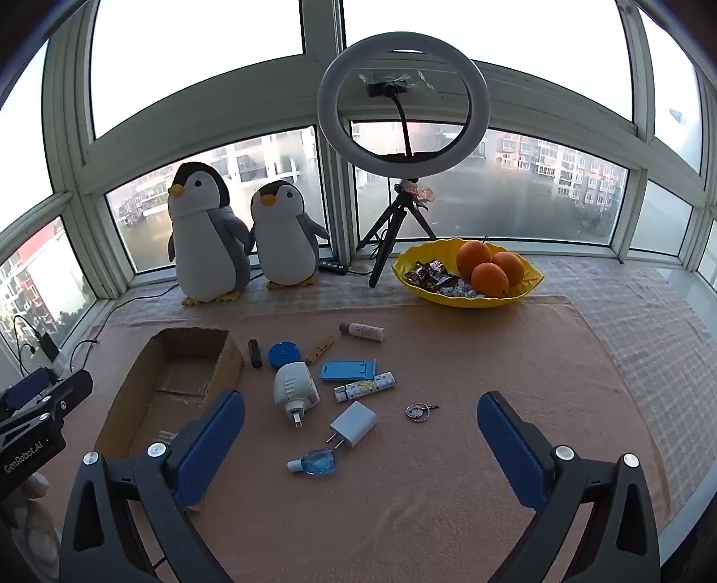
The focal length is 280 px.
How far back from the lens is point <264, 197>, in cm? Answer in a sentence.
It's about 45.6 cm away.

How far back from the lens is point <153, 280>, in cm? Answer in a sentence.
It's about 63.5 cm away.

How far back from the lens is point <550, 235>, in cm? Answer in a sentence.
It's about 63.5 cm away.

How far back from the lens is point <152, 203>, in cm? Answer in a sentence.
It's about 53.7 cm away.

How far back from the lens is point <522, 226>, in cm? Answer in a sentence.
It's about 62.3 cm away.

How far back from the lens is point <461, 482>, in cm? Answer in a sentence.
It's about 25.3 cm away.

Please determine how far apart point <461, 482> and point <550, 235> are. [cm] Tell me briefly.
About 70.7 cm apart.

